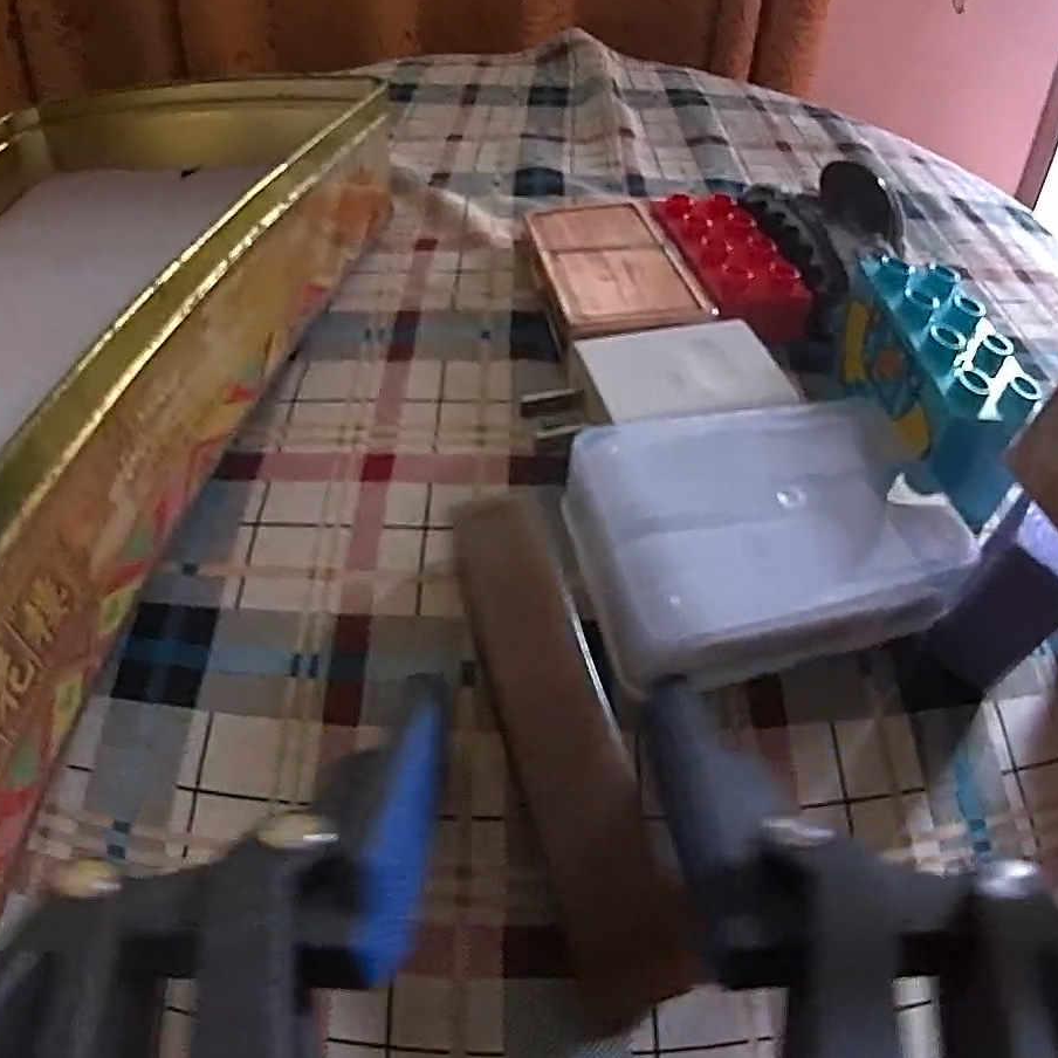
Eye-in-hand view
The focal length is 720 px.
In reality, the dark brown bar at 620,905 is 18mm wide.
